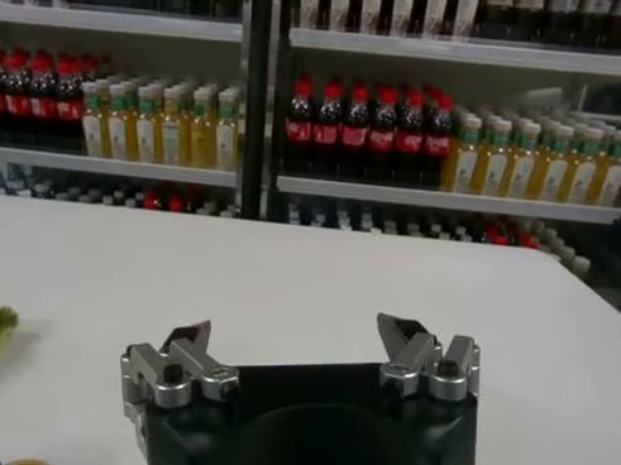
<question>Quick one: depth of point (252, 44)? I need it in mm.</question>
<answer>900 mm.</answer>
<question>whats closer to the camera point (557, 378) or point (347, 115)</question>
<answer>Point (557, 378).</answer>
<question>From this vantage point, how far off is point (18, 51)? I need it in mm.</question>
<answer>1210 mm.</answer>
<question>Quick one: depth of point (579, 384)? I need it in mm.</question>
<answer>374 mm.</answer>
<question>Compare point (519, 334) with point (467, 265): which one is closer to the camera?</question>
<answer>Point (519, 334).</answer>
